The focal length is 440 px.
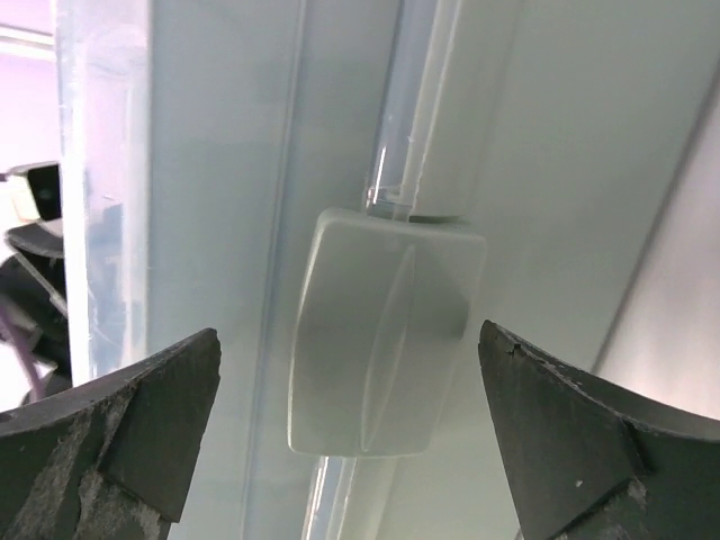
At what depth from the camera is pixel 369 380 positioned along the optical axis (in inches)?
6.71

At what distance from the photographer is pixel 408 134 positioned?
0.15 m

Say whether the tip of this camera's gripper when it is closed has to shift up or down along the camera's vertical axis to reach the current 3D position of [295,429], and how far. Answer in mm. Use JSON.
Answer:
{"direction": "down", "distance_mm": 42}

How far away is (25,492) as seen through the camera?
60 millimetres

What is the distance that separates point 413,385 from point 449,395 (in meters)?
0.03

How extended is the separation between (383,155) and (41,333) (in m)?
0.39

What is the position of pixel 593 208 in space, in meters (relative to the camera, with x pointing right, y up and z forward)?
(0.097, 0.027, 0.179)

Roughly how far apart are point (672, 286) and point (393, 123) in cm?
14.1

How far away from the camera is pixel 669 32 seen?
0.16 meters

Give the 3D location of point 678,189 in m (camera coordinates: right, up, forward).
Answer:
(0.138, 0.037, 0.186)

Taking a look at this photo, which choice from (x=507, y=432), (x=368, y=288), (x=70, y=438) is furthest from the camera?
(x=368, y=288)

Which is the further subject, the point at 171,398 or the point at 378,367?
the point at 378,367

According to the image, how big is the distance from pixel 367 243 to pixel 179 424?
0.259 feet

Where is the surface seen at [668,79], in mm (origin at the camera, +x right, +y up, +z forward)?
(119, 75, 167)

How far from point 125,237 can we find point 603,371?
0.23 metres

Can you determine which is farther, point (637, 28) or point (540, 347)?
point (540, 347)

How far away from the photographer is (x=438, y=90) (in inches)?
5.62

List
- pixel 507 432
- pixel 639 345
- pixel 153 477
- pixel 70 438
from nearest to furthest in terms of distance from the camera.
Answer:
1. pixel 70 438
2. pixel 153 477
3. pixel 507 432
4. pixel 639 345

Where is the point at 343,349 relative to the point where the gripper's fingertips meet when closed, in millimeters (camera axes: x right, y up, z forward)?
(-2, -8, 14)

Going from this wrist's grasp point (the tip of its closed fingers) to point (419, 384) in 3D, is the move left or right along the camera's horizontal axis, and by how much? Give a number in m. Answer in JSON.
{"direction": "right", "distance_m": 0.028}

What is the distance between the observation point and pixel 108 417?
3.15 inches

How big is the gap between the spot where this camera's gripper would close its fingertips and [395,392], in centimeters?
4.2

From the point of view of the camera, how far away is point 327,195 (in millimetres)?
165

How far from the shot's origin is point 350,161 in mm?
162

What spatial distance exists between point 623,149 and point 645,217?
0.117ft

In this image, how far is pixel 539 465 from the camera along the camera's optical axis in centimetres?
10.0
